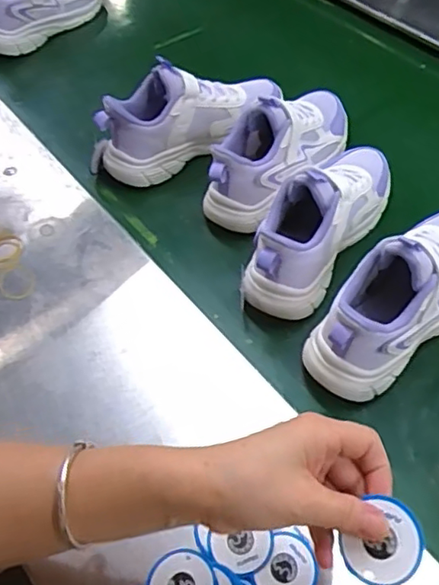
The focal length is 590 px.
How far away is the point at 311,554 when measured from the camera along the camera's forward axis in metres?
0.44

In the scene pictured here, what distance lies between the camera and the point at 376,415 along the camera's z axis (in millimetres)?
532

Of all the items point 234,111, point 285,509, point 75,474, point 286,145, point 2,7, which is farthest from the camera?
point 2,7

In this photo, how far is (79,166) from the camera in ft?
2.44

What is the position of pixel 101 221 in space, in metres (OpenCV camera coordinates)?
(-0.132, -0.080, 0.659)

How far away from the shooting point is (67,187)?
0.70m

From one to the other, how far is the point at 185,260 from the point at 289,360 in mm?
169

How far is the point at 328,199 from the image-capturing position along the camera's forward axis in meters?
0.56

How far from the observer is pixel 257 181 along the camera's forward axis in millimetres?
631

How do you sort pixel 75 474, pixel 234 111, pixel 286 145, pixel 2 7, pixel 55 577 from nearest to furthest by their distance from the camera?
pixel 75 474
pixel 55 577
pixel 286 145
pixel 234 111
pixel 2 7

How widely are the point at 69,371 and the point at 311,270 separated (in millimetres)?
244

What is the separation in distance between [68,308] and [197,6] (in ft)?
2.49

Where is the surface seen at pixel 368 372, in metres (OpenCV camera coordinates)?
(0.131, 0.070, 0.516)

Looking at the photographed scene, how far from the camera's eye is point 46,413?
543mm

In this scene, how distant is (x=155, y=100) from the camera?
69.9cm

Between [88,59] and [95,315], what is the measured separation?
1.851 ft

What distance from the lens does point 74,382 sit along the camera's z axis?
1.779 ft

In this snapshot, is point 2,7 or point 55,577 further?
point 2,7

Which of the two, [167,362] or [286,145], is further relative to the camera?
[286,145]

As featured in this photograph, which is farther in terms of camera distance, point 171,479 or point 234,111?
point 234,111

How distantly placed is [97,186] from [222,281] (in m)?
0.22

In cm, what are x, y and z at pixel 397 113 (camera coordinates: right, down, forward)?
(25.5, -25.6, 81.1)

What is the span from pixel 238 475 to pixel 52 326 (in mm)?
301
